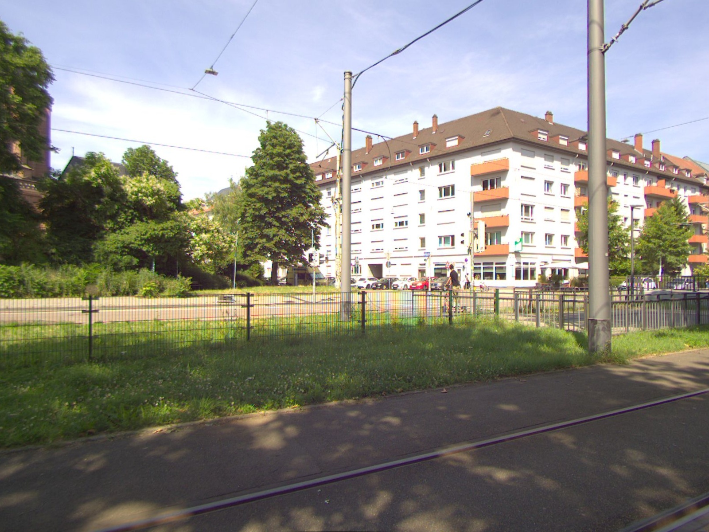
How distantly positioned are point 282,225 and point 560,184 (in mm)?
33705

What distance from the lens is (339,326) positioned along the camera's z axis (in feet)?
35.3

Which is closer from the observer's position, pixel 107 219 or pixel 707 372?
pixel 707 372

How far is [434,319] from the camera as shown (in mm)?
12241

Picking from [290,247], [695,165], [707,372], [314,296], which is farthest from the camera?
[695,165]

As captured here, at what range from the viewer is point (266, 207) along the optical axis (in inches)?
1614

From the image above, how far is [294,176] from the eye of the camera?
42.6 metres

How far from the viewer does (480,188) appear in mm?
48062

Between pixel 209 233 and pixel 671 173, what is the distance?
2655 inches

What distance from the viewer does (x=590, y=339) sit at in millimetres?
7756

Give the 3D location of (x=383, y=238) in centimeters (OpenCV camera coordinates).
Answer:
(387, -357, 5918)

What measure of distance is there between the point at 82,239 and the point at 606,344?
3495cm

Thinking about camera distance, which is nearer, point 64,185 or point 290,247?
point 64,185

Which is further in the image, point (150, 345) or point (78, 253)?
point (78, 253)

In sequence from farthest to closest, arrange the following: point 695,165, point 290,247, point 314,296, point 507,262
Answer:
1. point 695,165
2. point 507,262
3. point 290,247
4. point 314,296

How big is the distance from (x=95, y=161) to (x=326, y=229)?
41105mm

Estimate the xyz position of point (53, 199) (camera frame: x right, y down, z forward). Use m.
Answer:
(-22.86, -4.86, 32.50)

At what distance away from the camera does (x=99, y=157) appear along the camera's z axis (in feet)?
99.2

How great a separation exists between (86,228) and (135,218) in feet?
17.7

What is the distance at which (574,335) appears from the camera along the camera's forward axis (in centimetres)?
909

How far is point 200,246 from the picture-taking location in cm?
3136

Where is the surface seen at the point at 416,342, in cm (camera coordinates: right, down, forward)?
(114, 135, 806)

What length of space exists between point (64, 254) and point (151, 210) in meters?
6.83
